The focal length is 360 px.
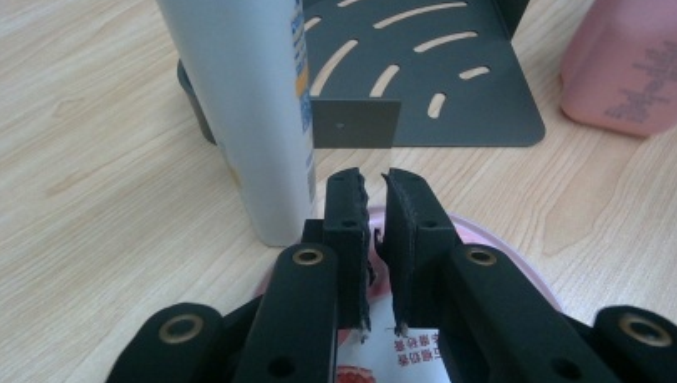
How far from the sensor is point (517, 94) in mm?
247

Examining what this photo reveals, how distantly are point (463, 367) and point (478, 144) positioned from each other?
0.181m

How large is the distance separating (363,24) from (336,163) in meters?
0.136

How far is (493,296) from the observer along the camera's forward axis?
2.40 inches

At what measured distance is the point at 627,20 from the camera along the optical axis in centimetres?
18.2

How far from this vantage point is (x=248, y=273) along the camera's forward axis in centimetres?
18.2

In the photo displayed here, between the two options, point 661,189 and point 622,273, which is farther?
point 661,189

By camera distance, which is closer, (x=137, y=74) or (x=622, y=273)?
(x=622, y=273)

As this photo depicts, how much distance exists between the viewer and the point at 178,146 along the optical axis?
223 mm

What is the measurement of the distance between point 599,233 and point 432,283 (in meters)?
0.167

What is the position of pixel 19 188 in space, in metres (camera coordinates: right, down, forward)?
(-0.182, -0.002, 0.206)

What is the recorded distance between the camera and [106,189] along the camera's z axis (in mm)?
206

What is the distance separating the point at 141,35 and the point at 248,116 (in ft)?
0.773

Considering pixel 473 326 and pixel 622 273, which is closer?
pixel 473 326

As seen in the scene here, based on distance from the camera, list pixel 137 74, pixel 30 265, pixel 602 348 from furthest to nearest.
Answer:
pixel 137 74, pixel 30 265, pixel 602 348

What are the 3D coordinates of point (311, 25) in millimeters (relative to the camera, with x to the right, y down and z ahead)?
(-21, -131, 285)

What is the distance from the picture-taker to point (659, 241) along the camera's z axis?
0.632 feet

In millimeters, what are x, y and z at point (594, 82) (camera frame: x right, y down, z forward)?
(149, -64, 210)

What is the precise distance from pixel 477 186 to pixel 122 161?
21.0 cm

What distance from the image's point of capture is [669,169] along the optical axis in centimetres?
21.7

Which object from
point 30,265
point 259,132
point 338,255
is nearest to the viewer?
point 338,255

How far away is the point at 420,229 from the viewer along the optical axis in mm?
77

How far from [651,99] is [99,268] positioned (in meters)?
0.312
